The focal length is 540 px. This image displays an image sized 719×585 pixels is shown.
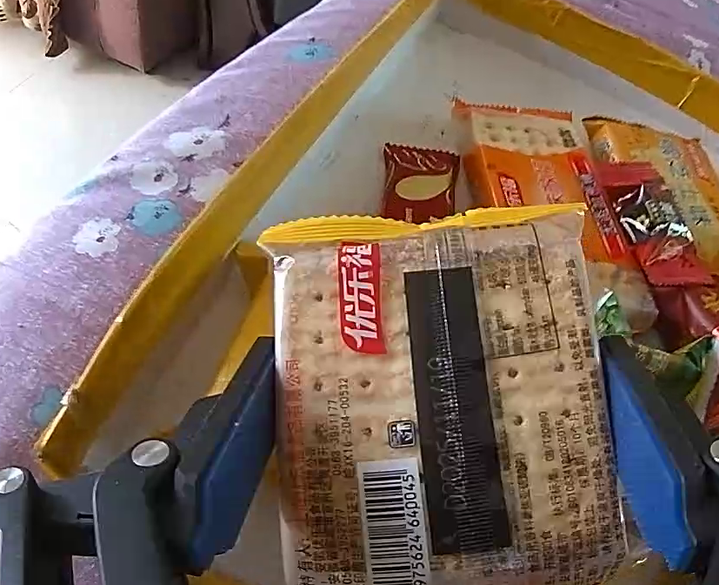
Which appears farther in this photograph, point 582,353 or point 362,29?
point 362,29

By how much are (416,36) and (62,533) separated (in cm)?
27.5

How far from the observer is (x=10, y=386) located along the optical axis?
0.149 m

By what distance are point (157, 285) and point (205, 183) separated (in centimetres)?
7.3

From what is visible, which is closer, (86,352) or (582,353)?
(582,353)

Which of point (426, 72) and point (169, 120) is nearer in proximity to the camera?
point (169, 120)

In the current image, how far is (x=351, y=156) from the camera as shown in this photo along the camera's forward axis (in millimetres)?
222

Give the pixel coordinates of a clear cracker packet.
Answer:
(440, 409)

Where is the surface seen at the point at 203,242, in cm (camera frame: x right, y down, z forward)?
(-4.7, -1.4, 15.6)

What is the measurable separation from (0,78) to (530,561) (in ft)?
5.824

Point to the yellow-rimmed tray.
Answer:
(579, 34)

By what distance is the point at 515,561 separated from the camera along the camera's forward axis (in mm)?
88

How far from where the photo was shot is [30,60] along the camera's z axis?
1325mm

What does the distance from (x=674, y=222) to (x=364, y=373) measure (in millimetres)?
156

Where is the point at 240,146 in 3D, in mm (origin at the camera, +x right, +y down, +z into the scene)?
(-51, -59, 214)

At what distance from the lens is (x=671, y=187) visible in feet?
0.725

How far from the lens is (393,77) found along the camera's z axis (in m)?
0.253

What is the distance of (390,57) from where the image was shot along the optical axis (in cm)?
24.8

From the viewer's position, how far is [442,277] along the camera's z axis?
109 millimetres
